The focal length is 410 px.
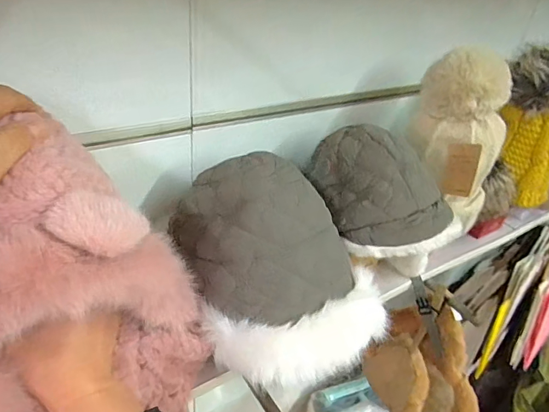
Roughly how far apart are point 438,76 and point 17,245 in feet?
1.834

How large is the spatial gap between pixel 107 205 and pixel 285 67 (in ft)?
1.213

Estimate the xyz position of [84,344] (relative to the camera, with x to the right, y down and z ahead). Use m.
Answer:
(-0.165, 0.120, 0.355)

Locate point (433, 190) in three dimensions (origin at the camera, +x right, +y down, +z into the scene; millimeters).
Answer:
(216, -21, 572)

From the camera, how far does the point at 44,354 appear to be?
13.42 inches

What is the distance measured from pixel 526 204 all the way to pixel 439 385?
1.208 feet

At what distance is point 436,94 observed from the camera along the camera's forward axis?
1.973 ft

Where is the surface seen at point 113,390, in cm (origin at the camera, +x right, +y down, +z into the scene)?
(-14.3, 16.5, 36.4)

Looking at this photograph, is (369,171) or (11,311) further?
(369,171)

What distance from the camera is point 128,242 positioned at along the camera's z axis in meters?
0.315

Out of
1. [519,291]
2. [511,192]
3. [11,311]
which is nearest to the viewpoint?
[11,311]

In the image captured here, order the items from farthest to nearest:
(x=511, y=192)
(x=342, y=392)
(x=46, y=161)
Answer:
(x=342, y=392) > (x=511, y=192) > (x=46, y=161)

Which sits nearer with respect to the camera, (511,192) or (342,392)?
(511,192)

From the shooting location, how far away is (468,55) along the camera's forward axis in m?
0.571

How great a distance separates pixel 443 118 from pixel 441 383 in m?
0.493

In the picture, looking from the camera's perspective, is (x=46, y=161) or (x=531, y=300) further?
(x=531, y=300)

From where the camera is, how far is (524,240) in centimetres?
93.6

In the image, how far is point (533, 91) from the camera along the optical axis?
2.147 ft

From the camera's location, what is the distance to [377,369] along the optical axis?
31.09 inches

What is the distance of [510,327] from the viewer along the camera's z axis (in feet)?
3.020

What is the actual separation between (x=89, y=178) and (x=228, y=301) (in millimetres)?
196

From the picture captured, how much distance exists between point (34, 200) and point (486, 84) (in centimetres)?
56.6

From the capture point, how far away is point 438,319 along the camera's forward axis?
0.710 metres
